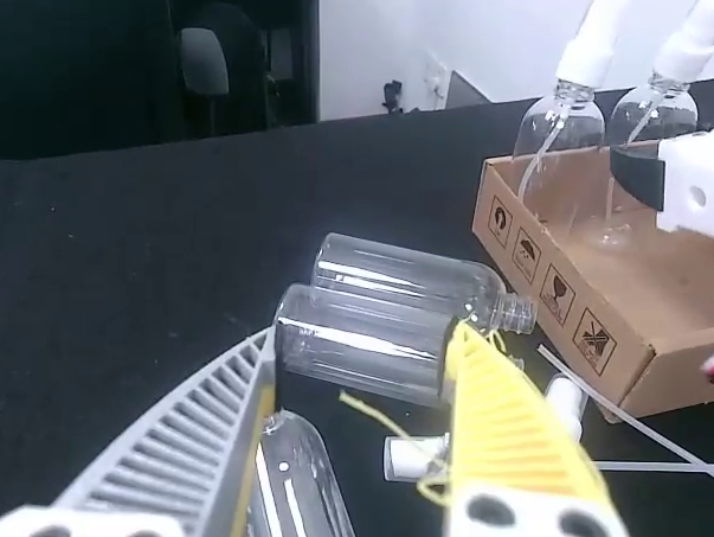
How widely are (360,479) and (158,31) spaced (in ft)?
1.98

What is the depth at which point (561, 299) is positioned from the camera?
11.68 inches

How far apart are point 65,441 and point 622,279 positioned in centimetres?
33.1

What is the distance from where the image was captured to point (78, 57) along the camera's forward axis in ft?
1.99

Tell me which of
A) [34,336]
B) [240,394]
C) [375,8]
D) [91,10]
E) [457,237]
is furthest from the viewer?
[375,8]

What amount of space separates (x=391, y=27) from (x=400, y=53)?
7.0 cm

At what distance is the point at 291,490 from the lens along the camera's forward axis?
0.23 m

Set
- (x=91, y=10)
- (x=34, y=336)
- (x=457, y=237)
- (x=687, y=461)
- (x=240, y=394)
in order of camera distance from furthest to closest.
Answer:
(x=91, y=10) → (x=457, y=237) → (x=34, y=336) → (x=687, y=461) → (x=240, y=394)

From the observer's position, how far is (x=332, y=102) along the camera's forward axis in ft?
5.36

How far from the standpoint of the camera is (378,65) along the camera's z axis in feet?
4.96

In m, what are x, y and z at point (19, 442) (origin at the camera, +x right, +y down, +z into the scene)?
(-0.161, 0.083, 0.251)

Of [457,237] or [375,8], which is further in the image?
[375,8]

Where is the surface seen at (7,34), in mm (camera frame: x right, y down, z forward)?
(-373, -249, 557)

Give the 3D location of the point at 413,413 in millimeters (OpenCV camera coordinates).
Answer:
(28, 72, 267)

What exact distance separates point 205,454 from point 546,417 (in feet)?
0.19

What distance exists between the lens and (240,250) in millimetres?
372

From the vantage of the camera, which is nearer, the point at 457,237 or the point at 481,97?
the point at 457,237

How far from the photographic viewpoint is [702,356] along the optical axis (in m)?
0.25

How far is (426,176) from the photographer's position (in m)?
0.46

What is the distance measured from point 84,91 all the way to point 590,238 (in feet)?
1.91

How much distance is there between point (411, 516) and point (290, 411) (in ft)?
0.25

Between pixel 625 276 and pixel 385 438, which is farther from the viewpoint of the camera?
pixel 625 276

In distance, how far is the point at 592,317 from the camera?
0.27 meters
